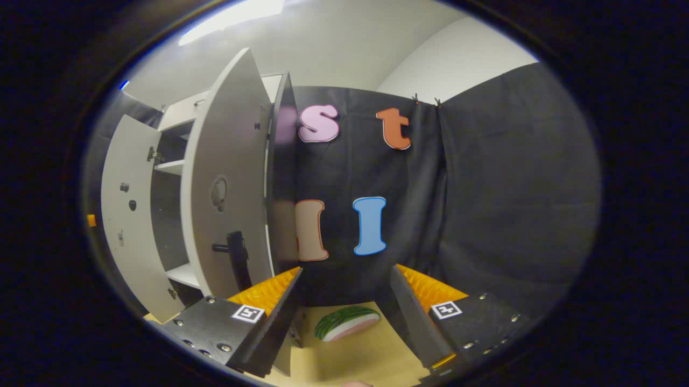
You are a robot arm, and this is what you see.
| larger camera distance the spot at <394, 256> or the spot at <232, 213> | the spot at <394, 256> |
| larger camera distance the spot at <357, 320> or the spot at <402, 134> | the spot at <402, 134> |
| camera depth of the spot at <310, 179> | 0.73 m |
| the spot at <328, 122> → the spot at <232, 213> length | 0.69 m |
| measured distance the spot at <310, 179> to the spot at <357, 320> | 0.69 m |
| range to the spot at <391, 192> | 0.81 m |
